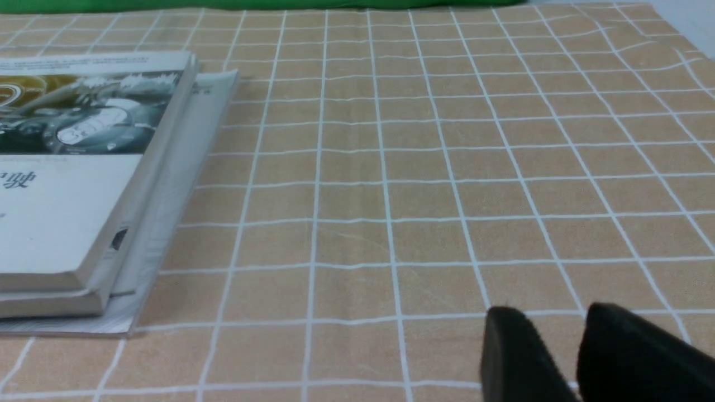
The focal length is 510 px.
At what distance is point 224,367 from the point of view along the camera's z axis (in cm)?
27.3

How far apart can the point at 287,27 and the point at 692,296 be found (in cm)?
52.8

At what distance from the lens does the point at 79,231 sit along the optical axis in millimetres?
289

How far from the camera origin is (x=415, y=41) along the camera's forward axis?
0.603m

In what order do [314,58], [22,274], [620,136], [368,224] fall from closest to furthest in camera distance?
1. [22,274]
2. [368,224]
3. [620,136]
4. [314,58]

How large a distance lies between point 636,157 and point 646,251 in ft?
0.379

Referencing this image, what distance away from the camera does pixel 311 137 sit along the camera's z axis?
0.449m

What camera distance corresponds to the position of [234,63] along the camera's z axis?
1.841 feet

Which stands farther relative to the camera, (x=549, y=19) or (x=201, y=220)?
(x=549, y=19)

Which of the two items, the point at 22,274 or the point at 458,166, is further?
the point at 458,166

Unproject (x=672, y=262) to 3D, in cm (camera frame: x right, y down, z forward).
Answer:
(19.8, 3.4, 33.1)

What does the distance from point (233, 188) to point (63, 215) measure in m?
0.121

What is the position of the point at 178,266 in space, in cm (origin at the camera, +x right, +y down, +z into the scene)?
(-12.3, 3.7, 33.1)

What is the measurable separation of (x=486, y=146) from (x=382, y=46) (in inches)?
8.88

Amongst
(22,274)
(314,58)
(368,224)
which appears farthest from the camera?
(314,58)

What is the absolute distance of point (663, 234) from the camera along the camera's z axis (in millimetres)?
351

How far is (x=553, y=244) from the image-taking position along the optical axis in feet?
1.134

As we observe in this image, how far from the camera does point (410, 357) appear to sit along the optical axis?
27.8 centimetres

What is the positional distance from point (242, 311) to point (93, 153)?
16.1cm

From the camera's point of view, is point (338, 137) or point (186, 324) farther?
point (338, 137)

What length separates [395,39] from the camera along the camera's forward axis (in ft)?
1.991

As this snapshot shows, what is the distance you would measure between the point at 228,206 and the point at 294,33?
0.328 metres

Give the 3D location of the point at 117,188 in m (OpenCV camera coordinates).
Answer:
(-0.158, -0.013, 0.320)
